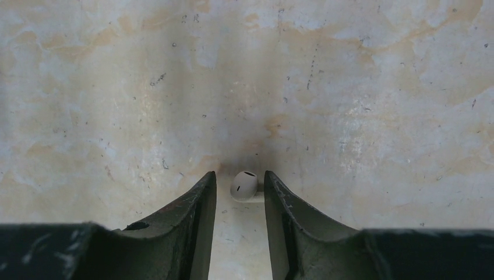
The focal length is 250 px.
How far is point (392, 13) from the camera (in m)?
0.129
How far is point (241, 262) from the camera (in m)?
0.165
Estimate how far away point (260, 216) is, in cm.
15.7
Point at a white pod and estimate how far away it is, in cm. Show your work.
Location: (242, 188)
Edges: (238, 201), (250, 172)
Span in the image = √((250 − 238)² + (201 − 172)²) = 31 px
Physical span ≈ 1.8 cm
Distance from the camera = focal length × physical span / span in the image = 250 × 1.8 / 31 = 14.5 cm
